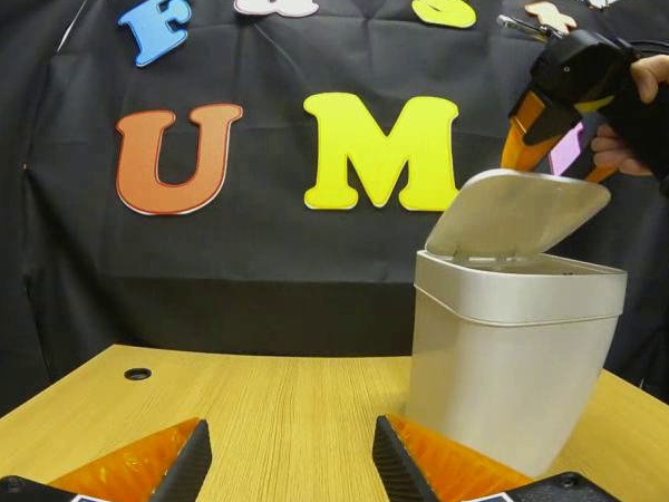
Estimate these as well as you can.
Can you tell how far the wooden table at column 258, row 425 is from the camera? 0.433 metres
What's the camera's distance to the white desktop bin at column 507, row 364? 0.265 metres
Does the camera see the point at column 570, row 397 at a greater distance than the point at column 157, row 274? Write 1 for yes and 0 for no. 0
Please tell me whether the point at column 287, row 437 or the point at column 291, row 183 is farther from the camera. The point at column 291, row 183
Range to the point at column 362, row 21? 0.755 metres
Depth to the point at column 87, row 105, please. 0.668 metres
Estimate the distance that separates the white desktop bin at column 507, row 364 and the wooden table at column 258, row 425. 0.348 metres
